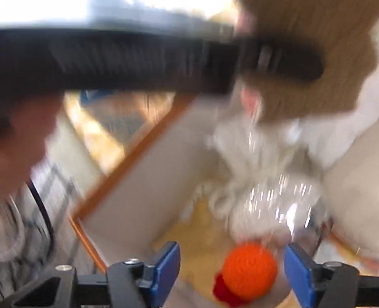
How far off is the point at (358,143) from whoever took this picture? Answer: Close to 26 cm.
Tell me if the point at (269,112) is farther away than the point at (336,218). True or false? Answer: false
14 cm — is the point at (101,289) closer than that to the camera? True or false? Answer: true
Which lies at the greater depth: the point at (194,121) or the point at (180,68)? Answer: Probably the point at (194,121).
Does the point at (197,61) lie beyond 7.6 cm of the camera? True or false? Answer: true
